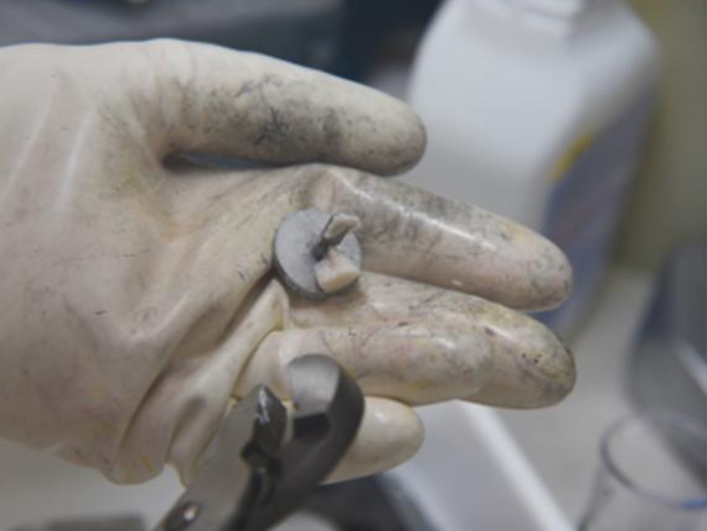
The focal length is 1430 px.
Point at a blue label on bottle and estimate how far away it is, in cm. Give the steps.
Location: (592, 206)
Endpoints: (555, 330), (639, 98)
Apparent span = √((639 - 555)² + (330 - 98)²) = 247 px
Real span ≈ 9.2 cm
Distance = focal length × real span / apparent span = 1430 × 9.2 / 247 = 53.3 cm
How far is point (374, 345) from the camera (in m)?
0.332
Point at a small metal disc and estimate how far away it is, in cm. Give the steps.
Location: (302, 251)
Endpoints: (296, 292), (317, 210)
Apparent span = √((317 - 296)² + (292 - 210)²) = 85 px
Real span ≈ 2.0 cm
Distance = focal length × real span / apparent span = 1430 × 2.0 / 85 = 33.6 cm
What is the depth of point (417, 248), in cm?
35.6
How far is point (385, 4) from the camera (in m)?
0.587
